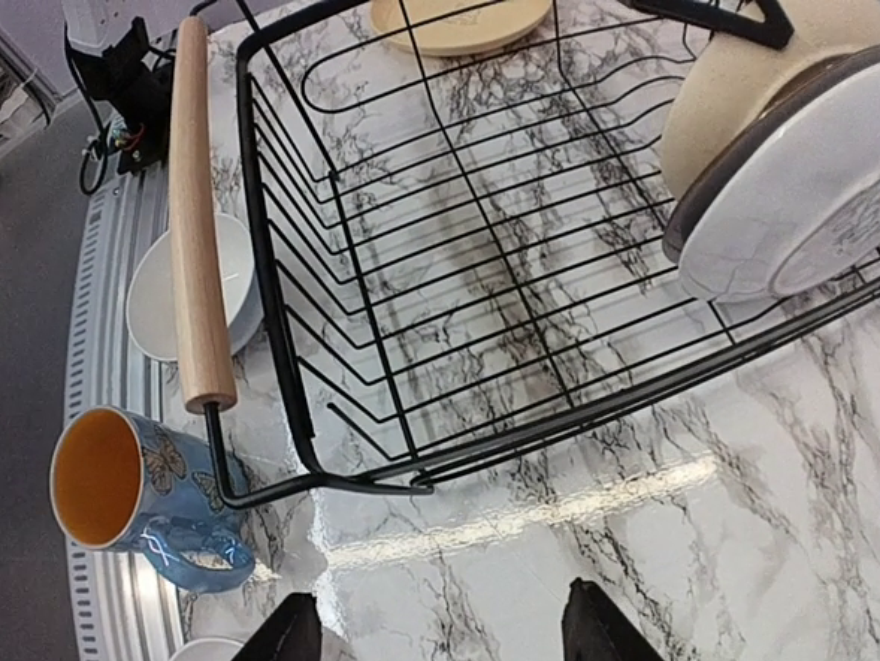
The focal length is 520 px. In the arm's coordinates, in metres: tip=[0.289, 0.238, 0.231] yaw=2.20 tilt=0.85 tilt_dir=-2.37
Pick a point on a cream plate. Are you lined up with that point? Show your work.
Cream plate: pixel (828, 187)
Going straight down, the gripper lands at: (493, 570)
Error right in the picture: about 0.164 m
Error up in the picture: about 0.140 m
Picture right, in the arm's axes = (cos(yaw), sin(yaw)) = (cos(2.20), sin(2.20)) = (-0.589, 0.808)
Picture up, in the arm's axes = (-sin(yaw), cos(yaw)) = (-0.808, -0.589)
Move = error right * picture right + error up * picture up = 0.164 * (-0.589, 0.808) + 0.140 * (-0.808, -0.589) = (-0.210, 0.050) m
Goal = tip + move = (0.289, 0.238) + (-0.210, 0.050) = (0.079, 0.288) m
Distance to move = sqrt((-0.210)^2 + 0.050^2) = 0.216 m
Lined up (within 0.02 m)? 0.216 >= 0.02, so no
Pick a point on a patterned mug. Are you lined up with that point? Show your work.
Patterned mug: pixel (159, 470)
Going straight down, the gripper lands at: (493, 570)
Error right in the picture: about -0.172 m
Error up in the picture: about 0.047 m
Picture right, in the arm's axes = (cos(yaw), sin(yaw)) = (cos(2.20), sin(2.20)) = (-0.589, 0.808)
Picture up, in the arm's axes = (-sin(yaw), cos(yaw)) = (-0.808, -0.589)
Move = error right * picture right + error up * picture up = -0.172 * (-0.589, 0.808) + 0.047 * (-0.808, -0.589) = (0.063, -0.167) m
Goal = tip + move = (0.289, 0.238) + (0.063, -0.167) = (0.352, 0.071) m
Distance to move = sqrt(0.063^2 + (-0.167)^2) = 0.178 m
Lined up (within 0.02 m)? 0.178 >= 0.02, so no
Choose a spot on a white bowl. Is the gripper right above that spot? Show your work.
White bowl: pixel (151, 328)
Going straight down, the gripper lands at: (493, 570)
Error right in the picture: about -0.243 m
Error up in the picture: about 0.162 m
Picture right, in the arm's axes = (cos(yaw), sin(yaw)) = (cos(2.20), sin(2.20)) = (-0.589, 0.808)
Picture up, in the arm's axes = (-sin(yaw), cos(yaw)) = (-0.808, -0.589)
Move = error right * picture right + error up * picture up = -0.243 * (-0.589, 0.808) + 0.162 * (-0.808, -0.589) = (0.012, -0.292) m
Goal = tip + move = (0.289, 0.238) + (0.012, -0.292) = (0.301, -0.054) m
Distance to move = sqrt(0.012^2 + (-0.292)^2) = 0.292 m
Lined up (within 0.02 m)? 0.292 >= 0.02, so no
